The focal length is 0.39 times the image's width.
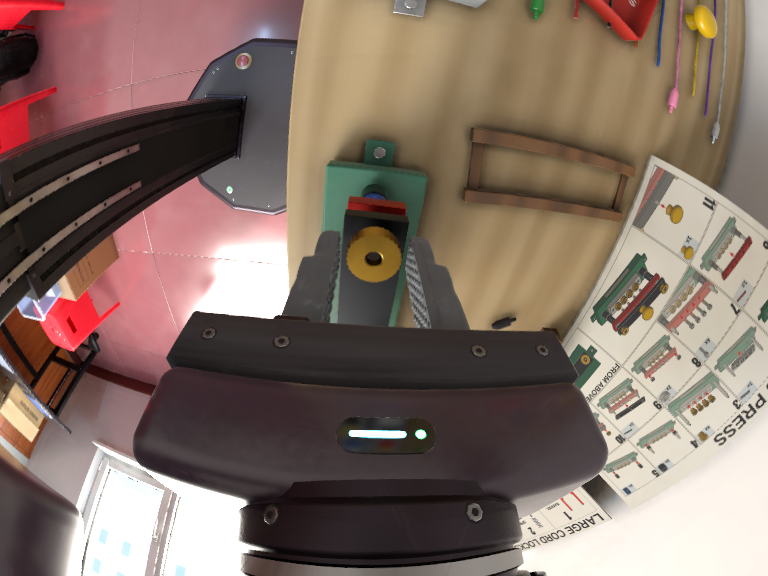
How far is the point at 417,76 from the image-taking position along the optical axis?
7.78 inches

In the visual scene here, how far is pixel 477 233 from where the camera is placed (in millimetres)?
284

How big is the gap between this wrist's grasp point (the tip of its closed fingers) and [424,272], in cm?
4.3

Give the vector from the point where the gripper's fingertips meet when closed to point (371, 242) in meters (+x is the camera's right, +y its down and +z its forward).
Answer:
(-0.001, -0.002, -0.015)

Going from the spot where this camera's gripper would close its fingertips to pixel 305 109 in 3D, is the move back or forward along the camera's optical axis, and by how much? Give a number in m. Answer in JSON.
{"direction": "forward", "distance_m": 0.048}

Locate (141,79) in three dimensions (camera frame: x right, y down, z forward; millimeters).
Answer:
(-952, -818, 683)

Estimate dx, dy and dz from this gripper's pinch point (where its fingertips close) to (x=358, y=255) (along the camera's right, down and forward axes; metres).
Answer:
(-0.007, 0.004, -0.010)

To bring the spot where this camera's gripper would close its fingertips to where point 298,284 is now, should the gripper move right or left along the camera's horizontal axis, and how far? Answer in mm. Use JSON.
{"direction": "left", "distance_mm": 27}

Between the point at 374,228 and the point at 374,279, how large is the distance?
0.028m

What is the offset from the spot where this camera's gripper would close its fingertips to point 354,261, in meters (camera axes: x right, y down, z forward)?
(-0.010, 0.007, -0.008)

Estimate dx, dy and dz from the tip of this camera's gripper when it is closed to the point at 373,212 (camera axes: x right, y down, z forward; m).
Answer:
(0.000, -0.022, 0.003)

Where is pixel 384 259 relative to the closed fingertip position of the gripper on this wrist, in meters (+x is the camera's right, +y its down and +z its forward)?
(0.006, 0.006, -0.009)

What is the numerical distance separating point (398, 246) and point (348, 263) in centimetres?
2.7

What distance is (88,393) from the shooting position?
1500 millimetres

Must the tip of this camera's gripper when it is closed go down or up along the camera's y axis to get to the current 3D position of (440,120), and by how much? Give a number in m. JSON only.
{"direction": "up", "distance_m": 0.119}

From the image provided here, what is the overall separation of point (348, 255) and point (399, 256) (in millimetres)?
26

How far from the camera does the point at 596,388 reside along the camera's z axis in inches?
13.15

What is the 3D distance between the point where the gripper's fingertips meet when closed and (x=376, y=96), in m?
0.141

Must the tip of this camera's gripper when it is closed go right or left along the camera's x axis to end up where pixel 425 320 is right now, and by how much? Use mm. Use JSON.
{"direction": "right", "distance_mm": 21}

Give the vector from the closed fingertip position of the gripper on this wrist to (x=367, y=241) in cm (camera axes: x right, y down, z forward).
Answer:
(-0.3, -0.2, -1.5)
